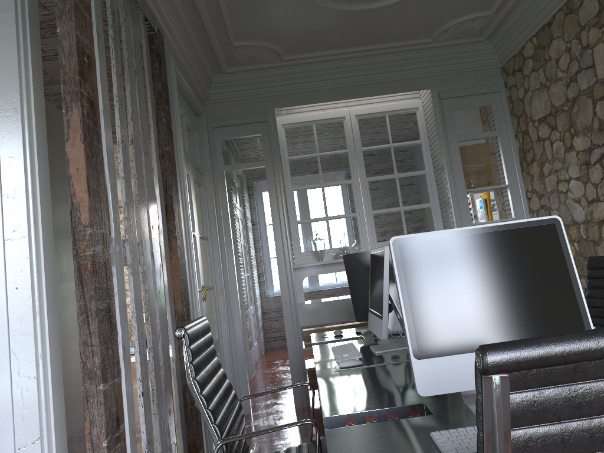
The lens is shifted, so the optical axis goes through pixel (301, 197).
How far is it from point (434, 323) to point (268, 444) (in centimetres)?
270

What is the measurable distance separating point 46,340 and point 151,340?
54 cm

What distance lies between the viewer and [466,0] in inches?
156

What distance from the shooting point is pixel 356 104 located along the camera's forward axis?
524 centimetres

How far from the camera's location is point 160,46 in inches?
130

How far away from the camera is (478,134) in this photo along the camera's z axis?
481 centimetres

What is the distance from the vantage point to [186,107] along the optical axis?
4.13m

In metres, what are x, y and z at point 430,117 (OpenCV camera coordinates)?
(1.23, -0.76, 4.98)

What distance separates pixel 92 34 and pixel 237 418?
1.60 meters

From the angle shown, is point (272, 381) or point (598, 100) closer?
point (598, 100)

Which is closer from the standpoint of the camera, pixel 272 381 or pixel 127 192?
pixel 127 192

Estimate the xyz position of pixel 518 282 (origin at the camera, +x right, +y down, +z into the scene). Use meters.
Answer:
(0.58, 0.23, 1.40)

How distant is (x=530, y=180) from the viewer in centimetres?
460

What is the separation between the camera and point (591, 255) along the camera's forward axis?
3.79m

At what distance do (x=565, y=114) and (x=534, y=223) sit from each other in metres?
2.88

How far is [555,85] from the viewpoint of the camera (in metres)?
3.97

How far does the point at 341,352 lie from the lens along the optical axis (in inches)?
98.9

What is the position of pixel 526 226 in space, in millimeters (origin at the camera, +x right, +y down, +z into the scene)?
(620, 81, 1442)

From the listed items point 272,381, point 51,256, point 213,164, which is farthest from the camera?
point 272,381

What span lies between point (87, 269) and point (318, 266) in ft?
10.5

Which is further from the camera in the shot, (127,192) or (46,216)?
(127,192)

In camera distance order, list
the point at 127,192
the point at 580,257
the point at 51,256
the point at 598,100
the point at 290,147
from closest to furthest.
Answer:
the point at 51,256 < the point at 127,192 < the point at 598,100 < the point at 580,257 < the point at 290,147

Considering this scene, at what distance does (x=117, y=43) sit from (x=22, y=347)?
4.72 ft
